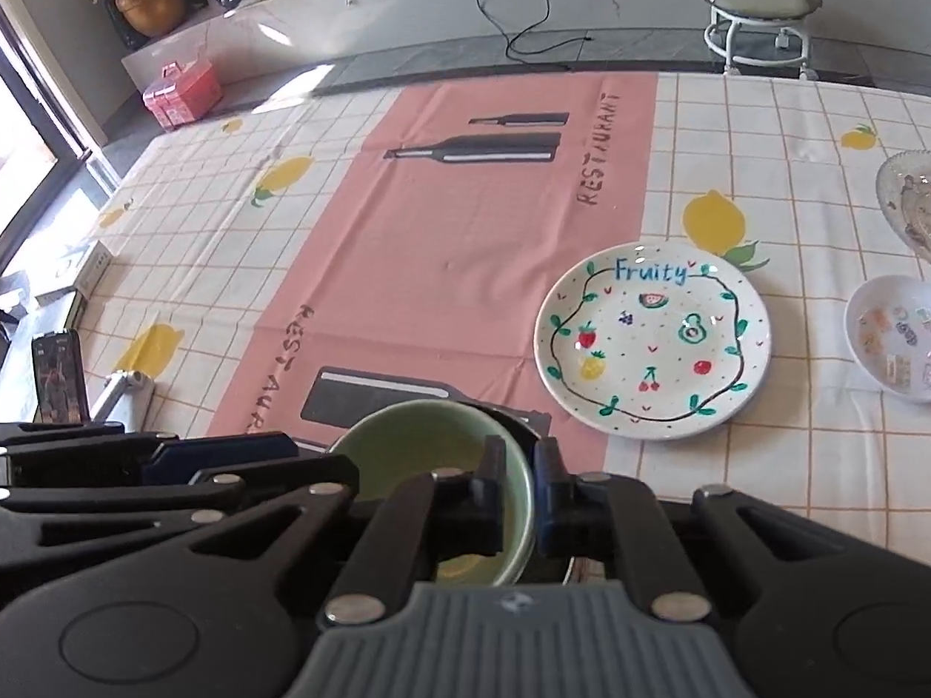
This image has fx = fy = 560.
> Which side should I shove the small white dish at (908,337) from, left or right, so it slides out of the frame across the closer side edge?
Left.
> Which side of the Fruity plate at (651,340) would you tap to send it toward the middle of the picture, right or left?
Right.
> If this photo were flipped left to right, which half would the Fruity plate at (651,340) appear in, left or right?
Left.
